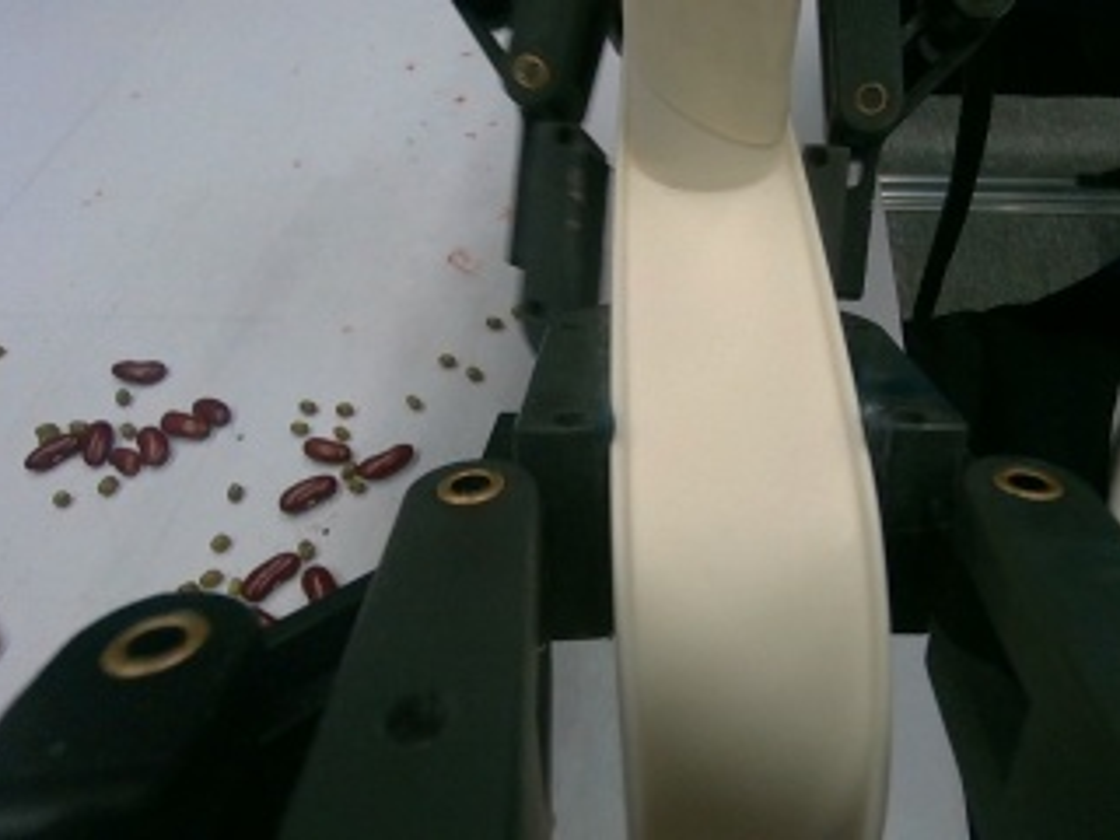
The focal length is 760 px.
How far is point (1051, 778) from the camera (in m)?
0.056
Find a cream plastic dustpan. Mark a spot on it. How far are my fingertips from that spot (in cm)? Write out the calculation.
Where the fingertips would meet: pixel (702, 387), depth ≈ 10.8 cm
Cream plastic dustpan: pixel (754, 621), depth ≈ 6.9 cm
Forward = object depth - fingertip depth = 6.9 - 10.8 = -3.9 cm
Right of the fingertips ≈ 0.3 cm
Down from the fingertips ≈ 2.3 cm
Total distance = sqrt(forward^2 + right^2 + down^2) = sqrt((-3.9)^2 + 0.3^2 + 2.3^2) = 4.5 cm
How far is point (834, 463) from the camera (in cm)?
7.5
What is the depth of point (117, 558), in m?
0.211
